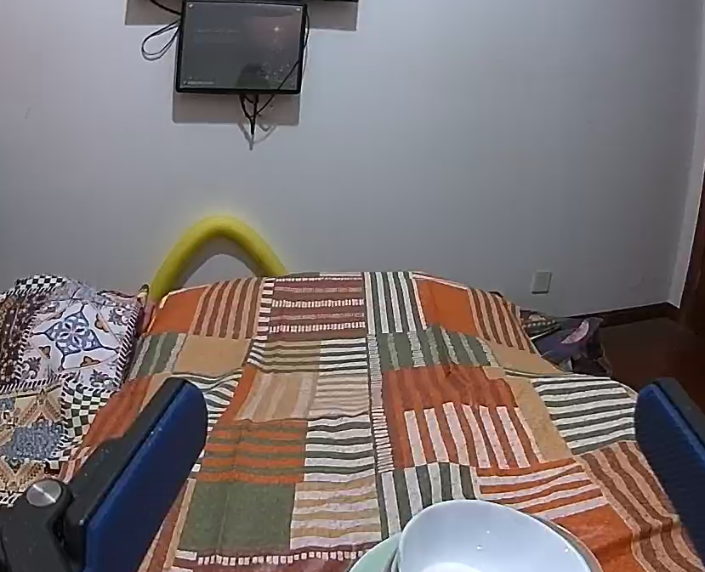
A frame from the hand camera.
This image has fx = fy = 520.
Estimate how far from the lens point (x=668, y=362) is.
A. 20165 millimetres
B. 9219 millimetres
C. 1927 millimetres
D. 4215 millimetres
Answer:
C
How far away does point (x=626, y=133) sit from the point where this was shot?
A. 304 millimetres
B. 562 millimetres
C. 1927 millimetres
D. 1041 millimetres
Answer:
C
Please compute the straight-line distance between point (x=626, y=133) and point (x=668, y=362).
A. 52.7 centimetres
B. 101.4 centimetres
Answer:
B
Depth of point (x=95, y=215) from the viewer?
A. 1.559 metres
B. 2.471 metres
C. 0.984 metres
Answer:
A
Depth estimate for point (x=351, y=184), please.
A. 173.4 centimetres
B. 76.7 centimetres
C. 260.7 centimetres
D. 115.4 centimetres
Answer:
A
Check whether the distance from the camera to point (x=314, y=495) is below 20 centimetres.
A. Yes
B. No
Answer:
B
